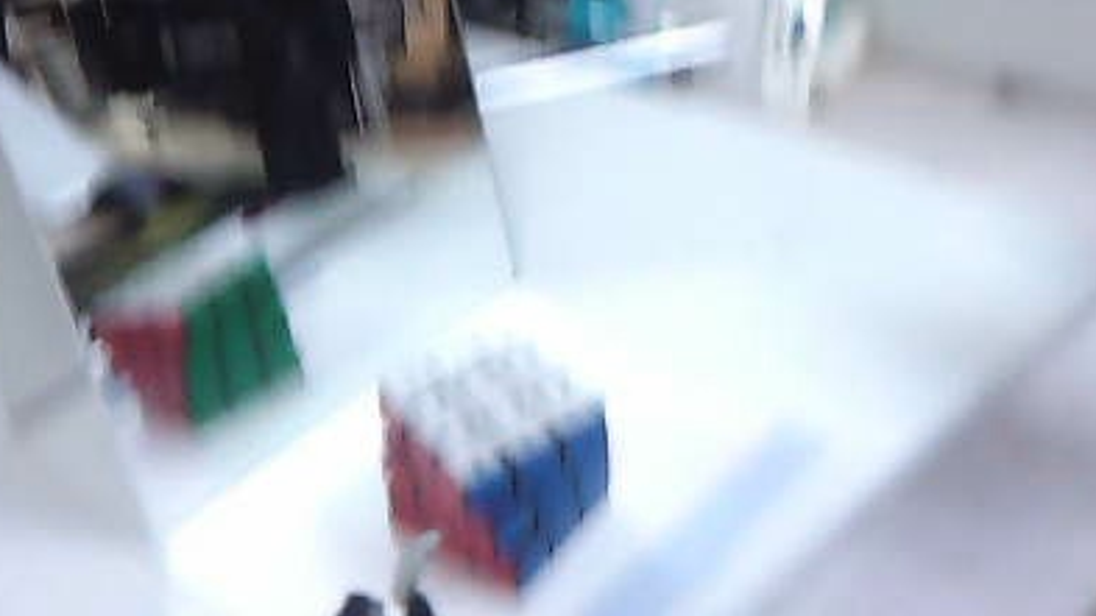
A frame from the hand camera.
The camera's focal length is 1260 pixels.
width check, the cube located at column 497, row 450 vs 0.1 m: is it wider
Return a boolean. -> False
Depth reading at the cube located at column 497, row 450? I need it in metres. Tell me briefly. -> About 0.405 m.
